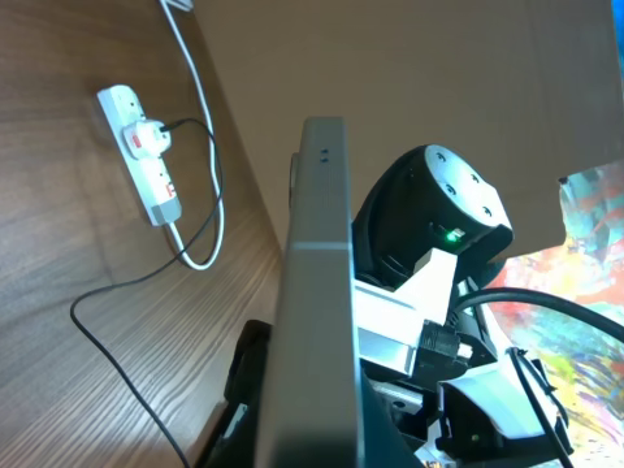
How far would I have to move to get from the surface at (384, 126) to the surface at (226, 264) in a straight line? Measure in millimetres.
Somewhere around 448 millimetres.
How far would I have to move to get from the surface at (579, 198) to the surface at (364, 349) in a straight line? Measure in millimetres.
Somewhere around 2580 millimetres.
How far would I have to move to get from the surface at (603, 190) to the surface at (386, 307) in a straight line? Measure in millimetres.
Somewhere around 2595 millimetres.
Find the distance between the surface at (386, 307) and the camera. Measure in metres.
I'd say 0.14 metres.
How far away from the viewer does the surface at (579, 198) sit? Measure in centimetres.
The camera is 226 centimetres from the surface at (579, 198).
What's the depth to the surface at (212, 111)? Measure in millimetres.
Around 891 millimetres.
